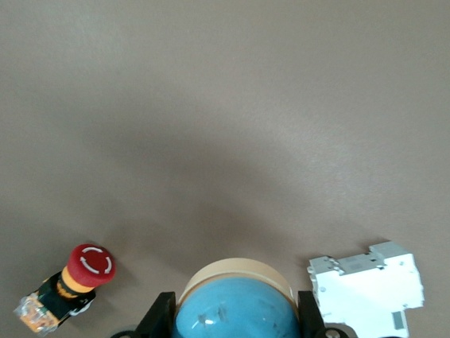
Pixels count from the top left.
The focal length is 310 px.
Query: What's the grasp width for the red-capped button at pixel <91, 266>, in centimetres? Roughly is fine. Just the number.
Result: 4
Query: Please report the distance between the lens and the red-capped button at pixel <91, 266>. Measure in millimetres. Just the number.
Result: 241
